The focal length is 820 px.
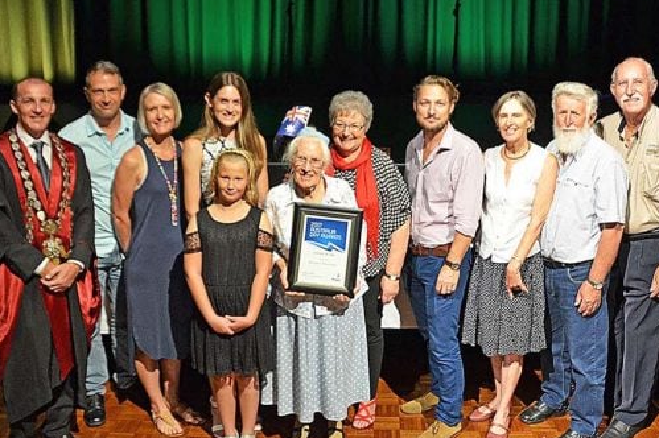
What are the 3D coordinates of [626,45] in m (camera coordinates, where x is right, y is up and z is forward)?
(3.25, 1.90, 8.85)

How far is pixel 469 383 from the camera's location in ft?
13.2

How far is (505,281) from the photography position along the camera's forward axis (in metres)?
3.23

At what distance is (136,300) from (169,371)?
1.29 feet

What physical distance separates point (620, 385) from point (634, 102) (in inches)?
47.5

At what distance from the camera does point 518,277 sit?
3.17m

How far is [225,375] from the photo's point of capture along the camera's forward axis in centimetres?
310

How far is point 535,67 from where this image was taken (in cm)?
926

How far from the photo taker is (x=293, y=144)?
2960 mm

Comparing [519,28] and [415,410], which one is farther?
[519,28]

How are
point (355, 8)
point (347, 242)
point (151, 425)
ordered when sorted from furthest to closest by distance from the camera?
point (355, 8) > point (151, 425) > point (347, 242)

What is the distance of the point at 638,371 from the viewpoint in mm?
3353

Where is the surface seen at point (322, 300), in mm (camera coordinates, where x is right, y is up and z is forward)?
(-25, -306, 3072)

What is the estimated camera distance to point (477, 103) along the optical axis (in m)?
8.75

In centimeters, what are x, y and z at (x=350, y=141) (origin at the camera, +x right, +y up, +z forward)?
(8, 29, 310)

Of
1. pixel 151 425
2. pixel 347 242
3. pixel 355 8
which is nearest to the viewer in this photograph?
pixel 347 242

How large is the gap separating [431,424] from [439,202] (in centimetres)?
102

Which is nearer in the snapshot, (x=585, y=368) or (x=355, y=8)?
(x=585, y=368)

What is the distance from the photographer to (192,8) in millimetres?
9113

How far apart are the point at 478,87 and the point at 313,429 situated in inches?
253

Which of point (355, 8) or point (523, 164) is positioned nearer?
point (523, 164)

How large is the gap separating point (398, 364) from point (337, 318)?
4.20ft

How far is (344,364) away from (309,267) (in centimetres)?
43
